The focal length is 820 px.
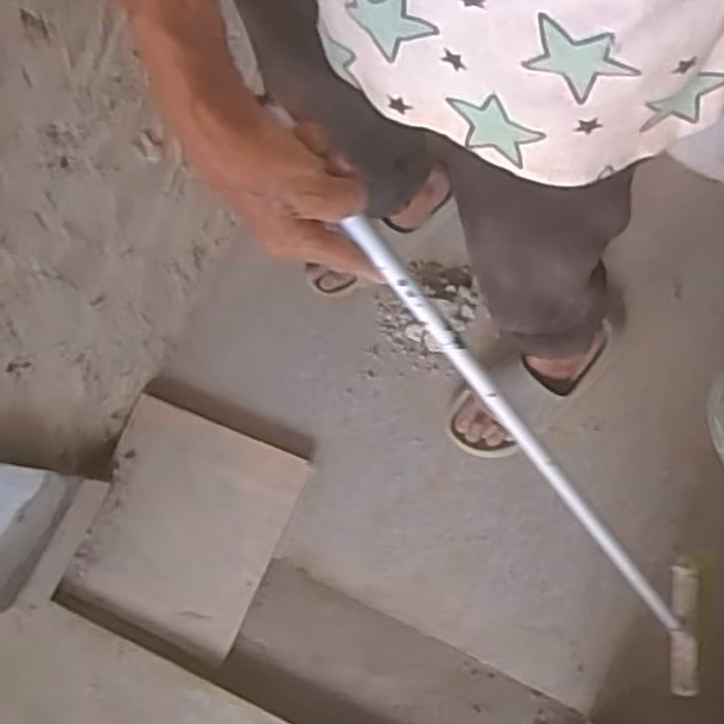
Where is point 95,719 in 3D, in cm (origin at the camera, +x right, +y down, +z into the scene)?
(-32.6, 44.5, 106.1)

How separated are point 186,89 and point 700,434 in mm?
928

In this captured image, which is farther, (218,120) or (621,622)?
(621,622)

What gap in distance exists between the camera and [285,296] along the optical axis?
116.6cm

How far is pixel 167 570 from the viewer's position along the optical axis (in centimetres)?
111.4

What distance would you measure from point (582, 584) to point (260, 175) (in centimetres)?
82.2

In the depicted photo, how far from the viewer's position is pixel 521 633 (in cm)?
107.4

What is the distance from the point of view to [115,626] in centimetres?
109.6

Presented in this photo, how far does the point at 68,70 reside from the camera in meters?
0.676

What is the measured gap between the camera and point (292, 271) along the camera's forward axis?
116.5cm

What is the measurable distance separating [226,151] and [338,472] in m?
0.723

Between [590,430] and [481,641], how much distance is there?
0.323m

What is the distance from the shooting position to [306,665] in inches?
42.34

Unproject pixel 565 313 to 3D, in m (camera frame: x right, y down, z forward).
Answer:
(0.187, -0.044, 0.731)

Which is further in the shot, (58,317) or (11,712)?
(11,712)

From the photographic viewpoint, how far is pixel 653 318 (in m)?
1.143

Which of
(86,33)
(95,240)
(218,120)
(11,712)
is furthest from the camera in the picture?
(11,712)

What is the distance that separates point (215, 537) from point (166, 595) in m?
0.095

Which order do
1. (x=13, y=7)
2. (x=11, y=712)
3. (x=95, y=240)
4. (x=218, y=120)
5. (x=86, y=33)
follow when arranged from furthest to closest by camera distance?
(x=11, y=712) → (x=95, y=240) → (x=86, y=33) → (x=13, y=7) → (x=218, y=120)

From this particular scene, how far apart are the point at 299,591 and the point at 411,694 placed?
0.200 m

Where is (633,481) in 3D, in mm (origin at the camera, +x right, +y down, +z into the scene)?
(380, 167, 1108)

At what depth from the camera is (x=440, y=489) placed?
1.111 m

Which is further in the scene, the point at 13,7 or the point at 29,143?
the point at 29,143
